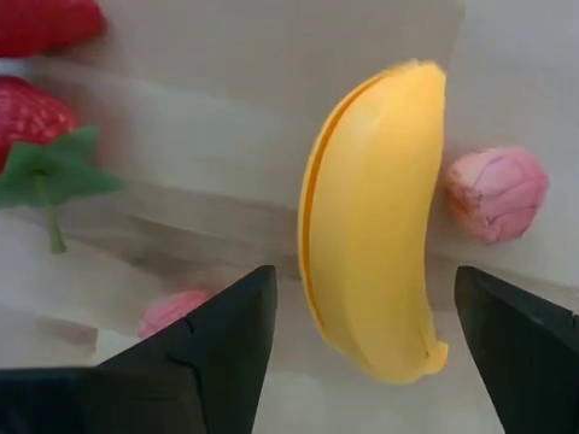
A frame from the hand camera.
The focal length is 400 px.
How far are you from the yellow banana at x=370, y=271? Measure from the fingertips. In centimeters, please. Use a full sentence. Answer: The yellow banana at x=370, y=271 is located 0.8 centimeters from the end effector's fingertips.
